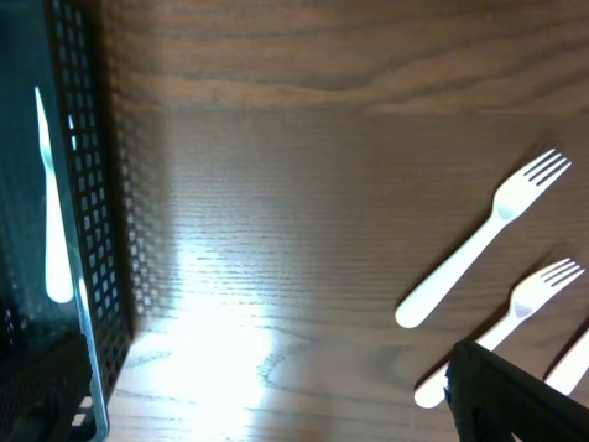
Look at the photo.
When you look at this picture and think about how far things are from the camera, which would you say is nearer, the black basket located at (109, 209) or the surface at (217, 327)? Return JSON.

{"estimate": "black basket located at (109, 209)"}

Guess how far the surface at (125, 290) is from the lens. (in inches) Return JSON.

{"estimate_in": 12.1}

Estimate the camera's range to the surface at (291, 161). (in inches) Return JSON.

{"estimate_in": 11.3}

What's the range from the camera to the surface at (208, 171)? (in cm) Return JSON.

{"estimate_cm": 28.6}

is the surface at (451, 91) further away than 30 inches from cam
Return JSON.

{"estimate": false}

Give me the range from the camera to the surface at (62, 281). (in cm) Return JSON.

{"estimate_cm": 29.1}

